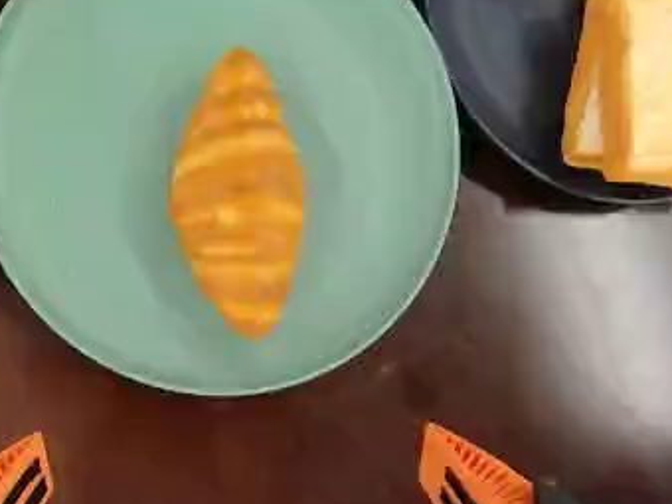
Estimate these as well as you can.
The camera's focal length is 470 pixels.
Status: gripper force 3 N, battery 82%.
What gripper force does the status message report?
The reported gripper force is 3 N.
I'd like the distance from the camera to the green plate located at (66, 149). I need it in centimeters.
24
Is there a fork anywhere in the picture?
No, there is no fork in view.
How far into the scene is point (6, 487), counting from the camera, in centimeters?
12
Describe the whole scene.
A croissant sits on a round green plate on a dark, shiny brown surface. At the upper right, part of a dark plate holds what look like slices of bread. Two orange gripper tips show along the bottom edge.
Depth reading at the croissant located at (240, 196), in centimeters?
22
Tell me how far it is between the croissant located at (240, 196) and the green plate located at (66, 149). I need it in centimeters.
10
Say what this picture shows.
It shows a croissant on a green plate, next to a dark plate of bread-like slices, with orange gripper tips below.
